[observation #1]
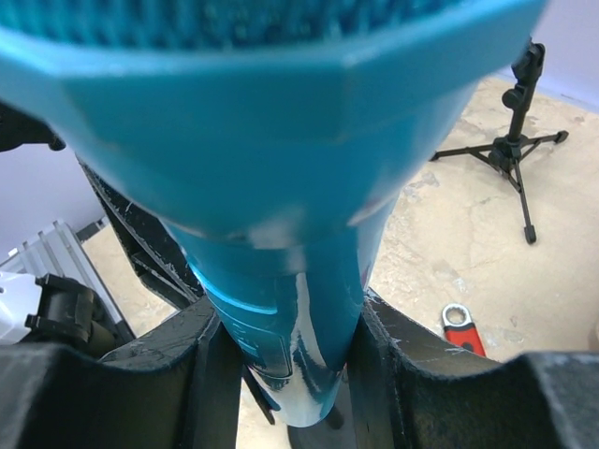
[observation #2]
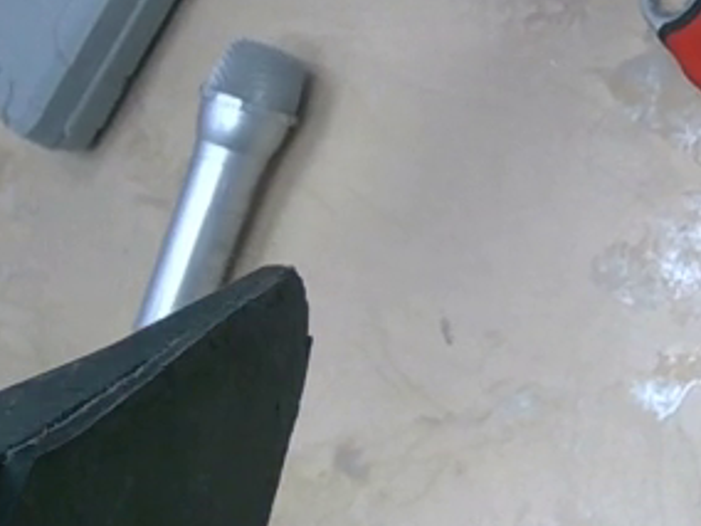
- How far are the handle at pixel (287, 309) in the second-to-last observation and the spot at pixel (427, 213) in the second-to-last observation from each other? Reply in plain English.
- Straight-line distance, the handle at pixel (287, 309) in the second-to-last observation to the spot at pixel (427, 213) in the second-to-last observation: 20.4 in.
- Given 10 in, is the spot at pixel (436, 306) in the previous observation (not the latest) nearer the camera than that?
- nope
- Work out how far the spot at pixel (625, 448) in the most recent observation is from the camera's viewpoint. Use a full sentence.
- The range from the camera to the spot at pixel (625, 448) in the most recent observation is 16.6 in.
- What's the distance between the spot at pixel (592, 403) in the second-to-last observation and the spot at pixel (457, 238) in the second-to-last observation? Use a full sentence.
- The vector from the spot at pixel (592, 403) in the second-to-last observation to the spot at pixel (457, 238) in the second-to-last observation has a length of 20.8 in.
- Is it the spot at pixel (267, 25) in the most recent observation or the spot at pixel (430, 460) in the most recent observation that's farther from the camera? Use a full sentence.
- Of the pair the spot at pixel (267, 25) in the most recent observation and the spot at pixel (430, 460) in the most recent observation, the one farther out is the spot at pixel (267, 25) in the most recent observation.
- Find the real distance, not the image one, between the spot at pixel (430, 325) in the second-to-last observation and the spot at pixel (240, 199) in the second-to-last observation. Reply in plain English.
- Straight-line distance, the spot at pixel (430, 325) in the second-to-last observation to the spot at pixel (240, 199) in the second-to-last observation: 18.4 in.
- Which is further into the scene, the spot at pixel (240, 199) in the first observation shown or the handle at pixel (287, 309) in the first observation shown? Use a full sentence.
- Depth comparison of the spot at pixel (240, 199) in the first observation shown and the handle at pixel (287, 309) in the first observation shown: the farther is the handle at pixel (287, 309) in the first observation shown.
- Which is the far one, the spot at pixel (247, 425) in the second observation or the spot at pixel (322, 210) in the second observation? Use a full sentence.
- Ranking the spot at pixel (247, 425) in the second observation and the spot at pixel (322, 210) in the second observation by depth, the farther comes out as the spot at pixel (322, 210) in the second observation.
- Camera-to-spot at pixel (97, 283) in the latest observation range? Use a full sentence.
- The spot at pixel (97, 283) in the latest observation appears at a camera distance of 26.5 in.
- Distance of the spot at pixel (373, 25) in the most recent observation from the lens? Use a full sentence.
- The camera is separated from the spot at pixel (373, 25) in the most recent observation by 22.1 in.
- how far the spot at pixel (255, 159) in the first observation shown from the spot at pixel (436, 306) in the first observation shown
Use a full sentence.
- The estimated distance from the spot at pixel (436, 306) in the first observation shown to the spot at pixel (255, 159) in the first observation shown is 18.9 in.
